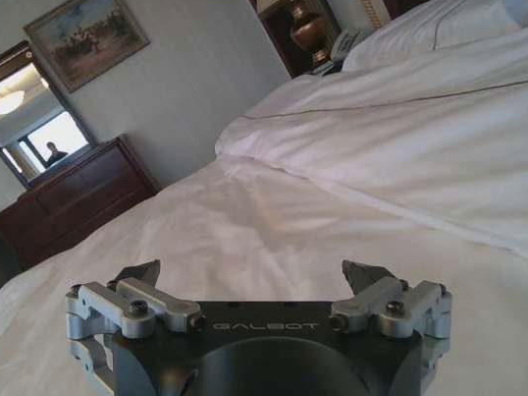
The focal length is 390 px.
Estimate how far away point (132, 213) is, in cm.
136.5
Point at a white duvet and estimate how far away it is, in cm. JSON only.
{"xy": [409, 167], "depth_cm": 45.3}
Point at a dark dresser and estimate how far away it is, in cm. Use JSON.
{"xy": [58, 213], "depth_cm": 284.9}
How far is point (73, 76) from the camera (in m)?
3.135
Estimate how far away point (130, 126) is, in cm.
329.2
